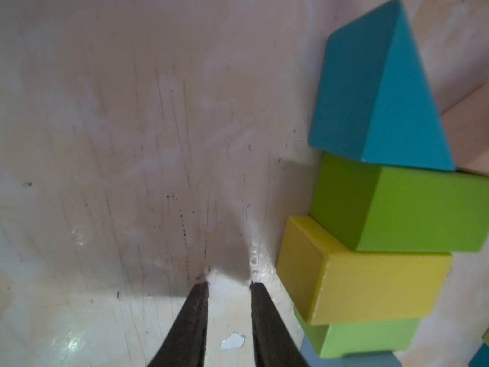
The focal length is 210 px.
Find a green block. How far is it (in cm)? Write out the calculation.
Pixel: (385, 208)
Edge pixels: (401, 252), (413, 168)
Apparent size = √((413 − 401)² + (252 − 168)²) = 85 px
Actual size ≈ 2.9 cm
Depth = focal length × actual size ÷ apparent size = 210 × 2.9 ÷ 85 = 7.2 cm
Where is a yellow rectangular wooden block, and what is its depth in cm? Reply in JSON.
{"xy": [344, 286], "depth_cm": 7.6}
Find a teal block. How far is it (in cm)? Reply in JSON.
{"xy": [375, 119], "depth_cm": 6.1}
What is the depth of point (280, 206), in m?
0.096
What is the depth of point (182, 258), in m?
0.093
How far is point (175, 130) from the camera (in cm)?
7.8
